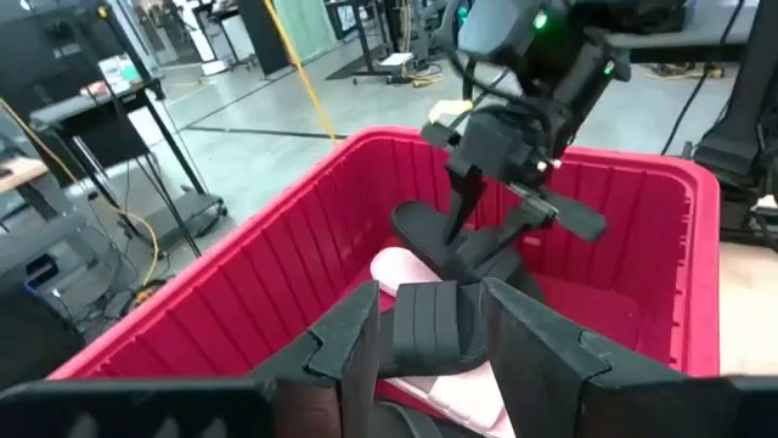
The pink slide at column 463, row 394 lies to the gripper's right.
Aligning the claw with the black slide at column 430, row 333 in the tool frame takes three centimetres to the right and nineteen centimetres down.
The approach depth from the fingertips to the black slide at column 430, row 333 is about twenty-five centimetres.
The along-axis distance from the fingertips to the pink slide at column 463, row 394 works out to twenty-three centimetres.
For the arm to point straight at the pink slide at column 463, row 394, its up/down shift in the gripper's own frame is twenty-five centimetres down.
